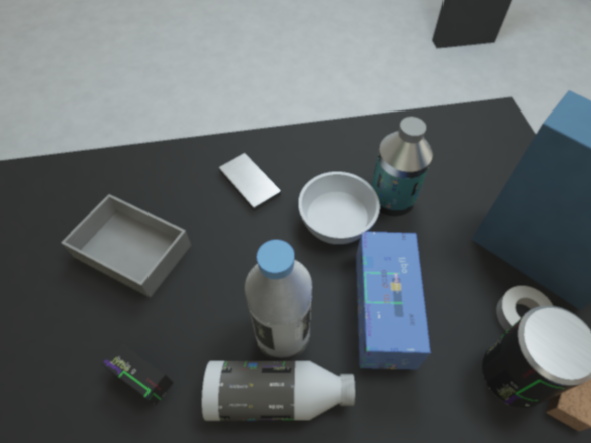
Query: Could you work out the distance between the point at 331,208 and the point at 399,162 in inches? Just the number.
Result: 4.8
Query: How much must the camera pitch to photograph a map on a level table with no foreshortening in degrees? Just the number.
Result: 33
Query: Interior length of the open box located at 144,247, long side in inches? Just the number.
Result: 4.4
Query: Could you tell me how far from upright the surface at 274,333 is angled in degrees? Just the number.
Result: 0
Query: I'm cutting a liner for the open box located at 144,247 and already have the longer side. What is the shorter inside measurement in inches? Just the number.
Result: 3.0
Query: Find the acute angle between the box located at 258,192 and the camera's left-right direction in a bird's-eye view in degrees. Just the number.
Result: 53
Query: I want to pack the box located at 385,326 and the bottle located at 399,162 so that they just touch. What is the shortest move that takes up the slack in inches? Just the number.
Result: 2.6
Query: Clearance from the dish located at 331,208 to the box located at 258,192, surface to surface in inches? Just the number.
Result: 1.6
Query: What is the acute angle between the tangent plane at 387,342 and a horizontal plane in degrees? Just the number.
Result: 0
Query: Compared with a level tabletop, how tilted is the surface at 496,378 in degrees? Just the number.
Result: 90
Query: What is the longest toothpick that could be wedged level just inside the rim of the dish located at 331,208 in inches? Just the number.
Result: 3.8
